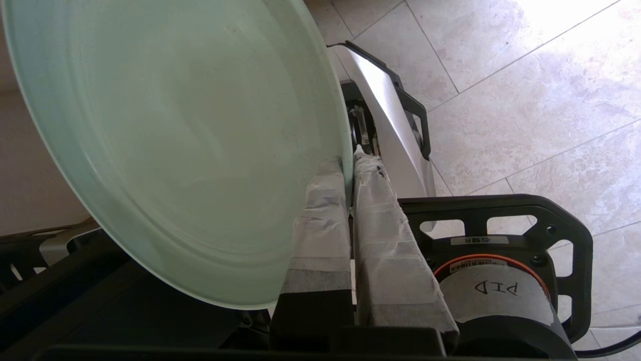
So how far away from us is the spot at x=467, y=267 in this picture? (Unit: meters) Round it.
about 0.25m

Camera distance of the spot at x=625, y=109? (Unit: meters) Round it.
about 0.90m

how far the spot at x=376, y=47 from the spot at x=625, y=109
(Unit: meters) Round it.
about 0.73m

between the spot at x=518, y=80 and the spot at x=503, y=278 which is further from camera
the spot at x=518, y=80

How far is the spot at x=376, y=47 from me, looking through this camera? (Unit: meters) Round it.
about 1.01m

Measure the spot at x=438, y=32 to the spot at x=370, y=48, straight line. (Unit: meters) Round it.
about 0.21m

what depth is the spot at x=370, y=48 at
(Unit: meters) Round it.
about 1.01m

